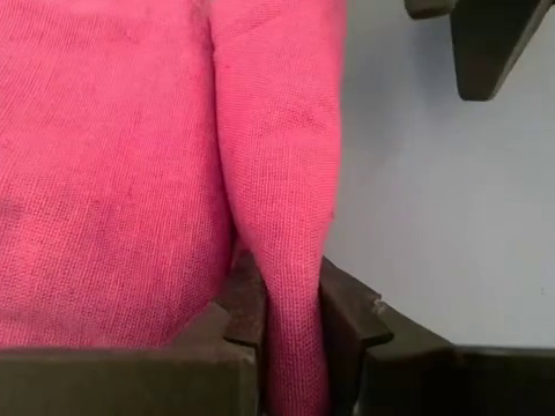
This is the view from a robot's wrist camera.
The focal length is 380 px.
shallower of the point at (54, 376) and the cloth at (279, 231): point at (54, 376)
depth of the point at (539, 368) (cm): 4
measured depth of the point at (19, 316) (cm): 9
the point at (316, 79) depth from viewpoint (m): 0.11
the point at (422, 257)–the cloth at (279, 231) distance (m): 0.08
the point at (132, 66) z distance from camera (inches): 5
